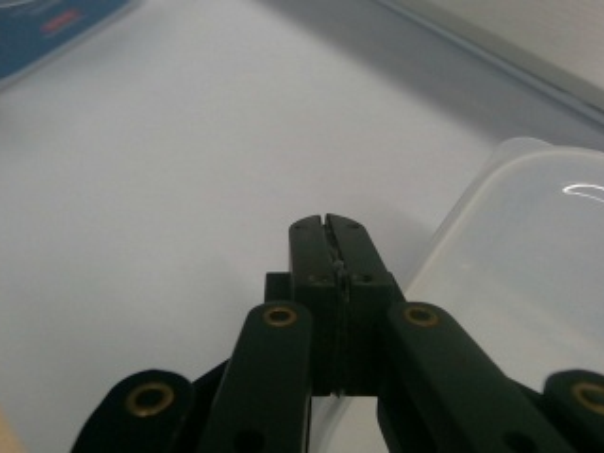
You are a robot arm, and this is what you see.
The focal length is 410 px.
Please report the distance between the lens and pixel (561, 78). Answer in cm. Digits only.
18.9
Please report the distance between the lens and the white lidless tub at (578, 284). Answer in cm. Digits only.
16.0
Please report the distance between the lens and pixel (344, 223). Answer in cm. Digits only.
11.2
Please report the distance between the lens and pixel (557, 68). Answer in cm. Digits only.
18.8
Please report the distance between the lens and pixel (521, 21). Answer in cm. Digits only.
20.0
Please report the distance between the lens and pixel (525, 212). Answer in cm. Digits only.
17.3
